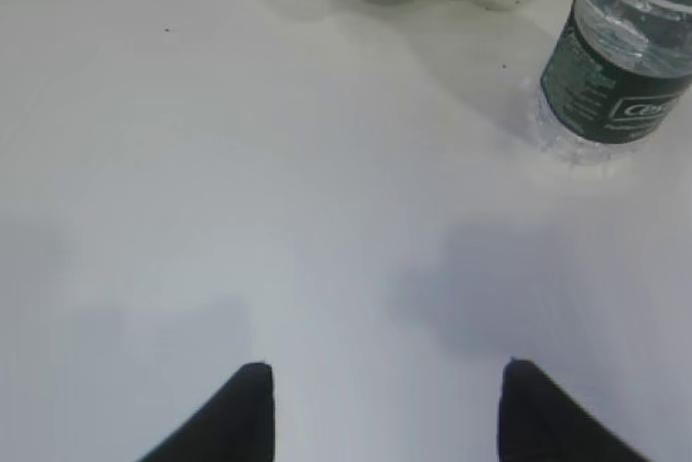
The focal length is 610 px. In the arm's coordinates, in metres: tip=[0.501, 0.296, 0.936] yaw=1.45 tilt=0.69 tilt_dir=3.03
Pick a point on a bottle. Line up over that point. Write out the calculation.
Bottle: at (637, 65)
Going straight down, the gripper lands at: (383, 430)
Gap right in the image ≈ 0.095 m
Gap up in the image ≈ 0.130 m
Image right, in the arm's axes = (cos(yaw), sin(yaw)) = (cos(1.45), sin(1.45)) = (0.121, 0.993)
Image up, in the arm's axes = (-sin(yaw), cos(yaw)) = (-0.993, 0.121)
Move = gap right × image right + gap up × image up = 0.095 × (0.121, 0.993) + 0.130 × (-0.993, 0.121) = (-0.118, 0.110) m
Goal = tip + move = (0.501, 0.296) + (-0.118, 0.110) = (0.383, 0.406) m
Length of the move = √((-0.118)² + 0.110²) = 0.161 m
Lined up before moving (within 0.02 m)? 0.161 ≥ 0.02, so no
